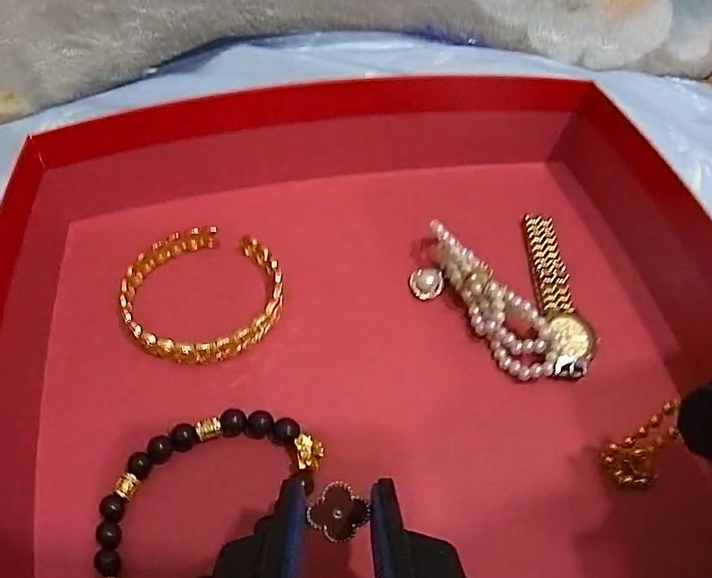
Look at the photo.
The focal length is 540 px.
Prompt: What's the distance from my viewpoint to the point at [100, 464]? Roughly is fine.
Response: approximately 14 centimetres

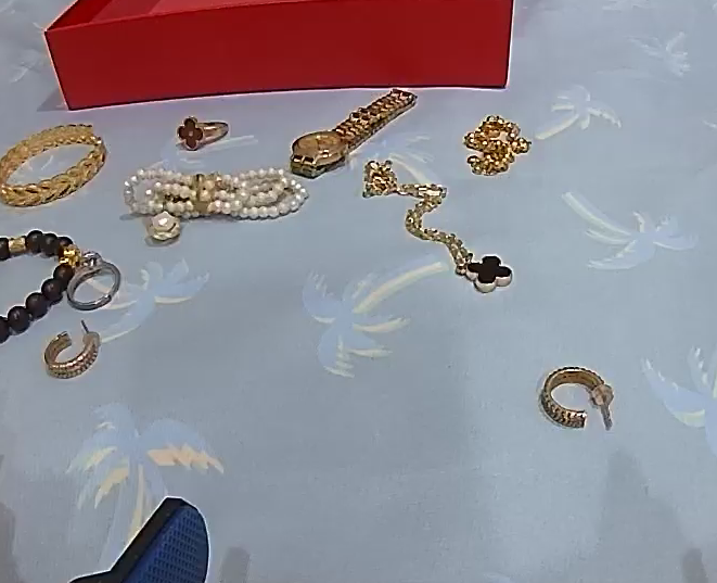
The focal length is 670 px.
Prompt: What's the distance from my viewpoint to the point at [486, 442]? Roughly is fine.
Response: approximately 16 centimetres

